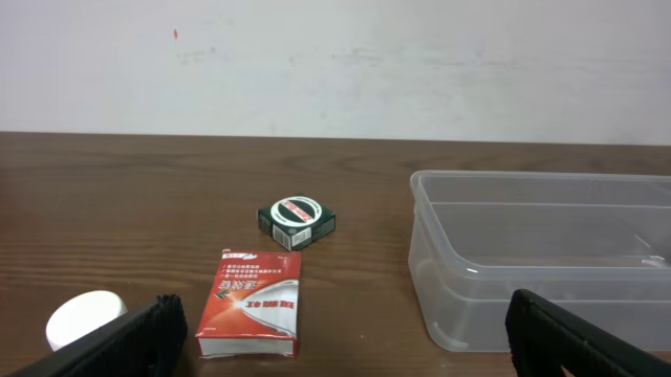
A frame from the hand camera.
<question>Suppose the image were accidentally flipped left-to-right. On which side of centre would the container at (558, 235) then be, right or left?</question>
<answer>left</answer>
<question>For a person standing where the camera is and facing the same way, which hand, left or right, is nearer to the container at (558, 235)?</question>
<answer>right</answer>
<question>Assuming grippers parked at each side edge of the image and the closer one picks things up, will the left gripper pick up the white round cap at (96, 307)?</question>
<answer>yes</answer>
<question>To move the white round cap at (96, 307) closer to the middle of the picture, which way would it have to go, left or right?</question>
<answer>right</answer>
